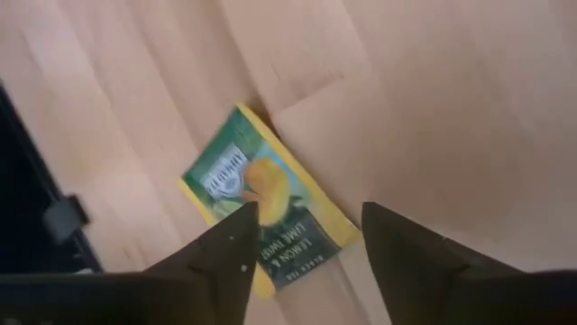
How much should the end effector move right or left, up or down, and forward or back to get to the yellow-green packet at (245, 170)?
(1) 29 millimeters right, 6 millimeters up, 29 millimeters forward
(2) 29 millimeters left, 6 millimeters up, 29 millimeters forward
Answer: 2
